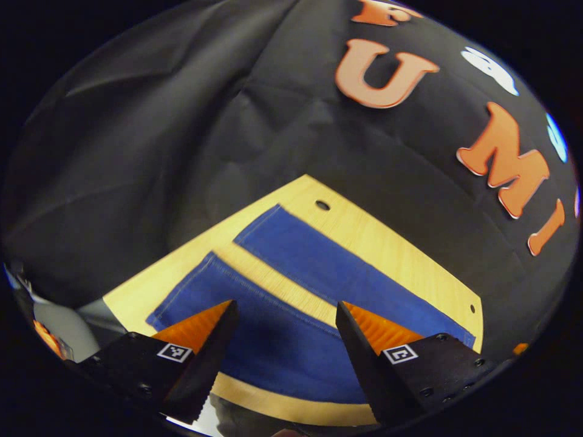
(1) Pixel (242, 351) and the bench at (386, 242): how much farther off is the second one? (Unit: millimetres) Roughly is fine. Answer in a sentence.
Solution: The depth gap between pixel (242, 351) and the farther bench at (386, 242) is 411 millimetres.
(2) Pixel (195, 275) and the jeans at (288, 340): which one is nearer to the camera? Answer in a sentence.
Solution: When pixel (195, 275) and the jeans at (288, 340) are compared by distance to the camera, the closer is the jeans at (288, 340).
(3) Camera distance of pixel (337, 289)? (Unit: millimetres) Roughly is fine. Answer in a sentence.
Solution: The distance from the camera to pixel (337, 289) comes out to 393 millimetres.
(4) is the camera less than 200 millimetres away from pixel (422, 302)
True or false?
Solution: False.
(5) From the camera's point of view, is pixel (150, 304) more than 420 millimetres away? True or false?
Solution: False.
(6) Checking: how far is pixel (331, 103) from my camera right now? (Unit: millimetres) Roughly is fine. Answer in a sentence.
Solution: The estimated depth of pixel (331, 103) from the camera is 556 millimetres.
(7) How far away does pixel (385, 130) sit from the point where this was shot? (Unit: millimetres) Roughly is fine. Answer in a sentence.
Solution: The scene depth at pixel (385, 130) is 539 millimetres.
